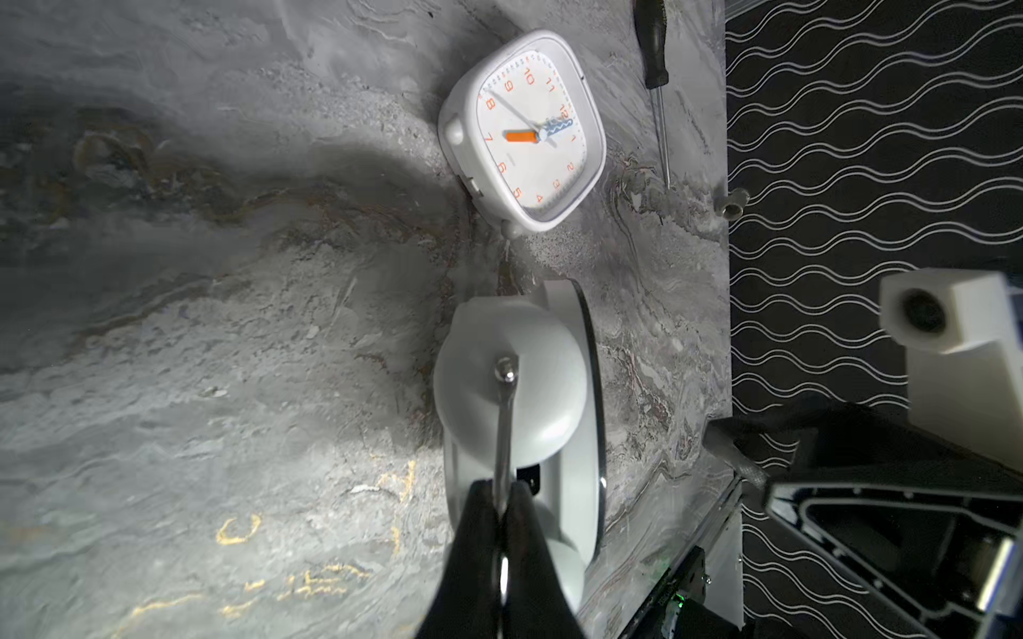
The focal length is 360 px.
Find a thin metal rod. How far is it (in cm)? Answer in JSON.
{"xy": [655, 91], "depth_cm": 39.2}
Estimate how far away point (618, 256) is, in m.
0.34
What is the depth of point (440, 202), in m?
0.21
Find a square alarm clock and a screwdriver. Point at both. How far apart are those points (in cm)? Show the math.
Square alarm clock: pixel (524, 145), depth ≈ 20.4 cm
Screwdriver: pixel (651, 47), depth ≈ 35.7 cm
Gap across the image ≈ 20.6 cm
Depth gap = 35.7 - 20.4 = 15.3 cm
Straight-line distance = sqrt(gap across the image^2 + depth gap^2) = sqrt(20.6^2 + 15.3^2) = 25.7 cm
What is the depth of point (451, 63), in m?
0.21
